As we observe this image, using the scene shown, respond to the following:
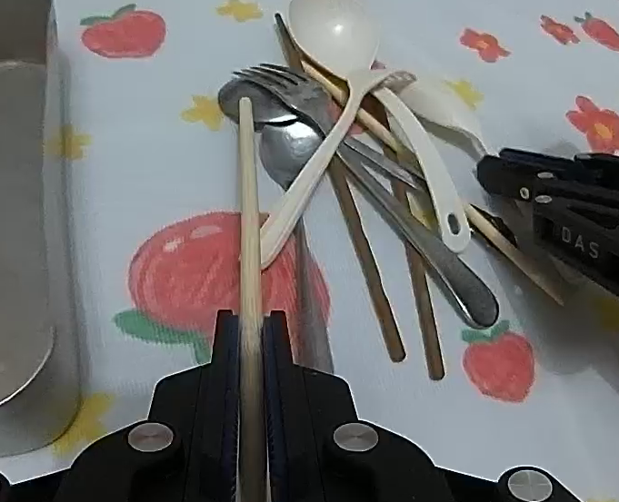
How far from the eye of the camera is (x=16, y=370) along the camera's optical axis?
0.18 meters

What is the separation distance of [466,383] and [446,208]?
0.08m

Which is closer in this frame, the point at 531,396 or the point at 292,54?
the point at 531,396

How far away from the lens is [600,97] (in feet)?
1.14

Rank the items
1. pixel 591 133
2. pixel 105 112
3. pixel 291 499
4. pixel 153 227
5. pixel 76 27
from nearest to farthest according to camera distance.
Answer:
1. pixel 291 499
2. pixel 153 227
3. pixel 105 112
4. pixel 76 27
5. pixel 591 133

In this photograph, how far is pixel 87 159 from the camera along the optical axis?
0.23 metres

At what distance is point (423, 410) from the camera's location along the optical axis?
8.07 inches

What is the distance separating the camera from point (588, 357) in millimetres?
232

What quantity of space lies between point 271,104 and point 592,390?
20.1 cm

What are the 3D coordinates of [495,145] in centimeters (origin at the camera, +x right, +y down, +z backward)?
(10.4, -5.6, -29.3)

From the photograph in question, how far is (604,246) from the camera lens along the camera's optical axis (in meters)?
0.17

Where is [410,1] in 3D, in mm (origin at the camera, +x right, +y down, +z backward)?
(74, -173, -360)

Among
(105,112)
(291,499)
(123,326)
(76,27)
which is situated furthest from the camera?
(76,27)

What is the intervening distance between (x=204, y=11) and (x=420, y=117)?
0.14 meters

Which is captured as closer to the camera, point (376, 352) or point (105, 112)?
point (376, 352)

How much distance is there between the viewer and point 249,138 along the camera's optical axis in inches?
8.92

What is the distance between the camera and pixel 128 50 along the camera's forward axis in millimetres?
279

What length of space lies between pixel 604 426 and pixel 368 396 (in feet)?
0.37

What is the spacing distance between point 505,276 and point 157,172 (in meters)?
0.17

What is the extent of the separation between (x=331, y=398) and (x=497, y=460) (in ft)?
0.45

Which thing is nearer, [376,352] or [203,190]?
[376,352]

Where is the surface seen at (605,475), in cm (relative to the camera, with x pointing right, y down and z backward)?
(12.8, 9.8, -20.2)

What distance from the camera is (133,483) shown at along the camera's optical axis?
0.07m
